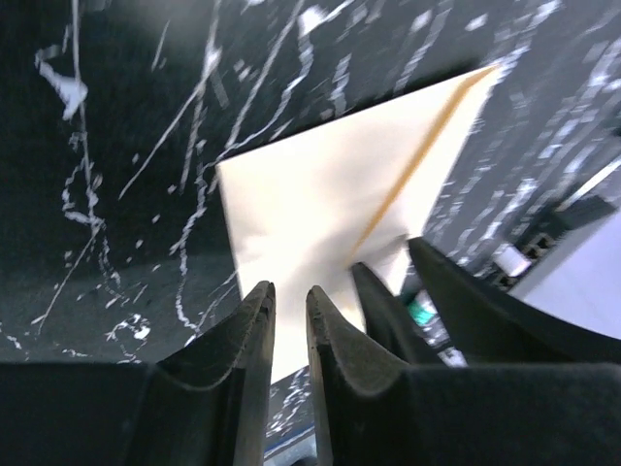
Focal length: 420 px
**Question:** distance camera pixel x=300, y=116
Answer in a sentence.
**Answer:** Pixel x=300, y=116 sits 12.4cm from the camera.

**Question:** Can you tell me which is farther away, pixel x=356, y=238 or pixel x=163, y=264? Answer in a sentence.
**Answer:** Between pixel x=163, y=264 and pixel x=356, y=238, the one that lies farther from the camera is pixel x=356, y=238.

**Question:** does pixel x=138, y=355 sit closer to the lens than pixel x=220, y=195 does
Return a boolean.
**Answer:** False

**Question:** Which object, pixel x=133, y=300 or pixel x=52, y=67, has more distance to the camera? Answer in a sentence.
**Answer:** Out of pixel x=133, y=300 and pixel x=52, y=67, the one further from the camera is pixel x=133, y=300.

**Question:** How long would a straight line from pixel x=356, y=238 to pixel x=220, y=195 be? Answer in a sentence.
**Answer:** The actual distance between pixel x=356, y=238 and pixel x=220, y=195 is close to 8.6cm.

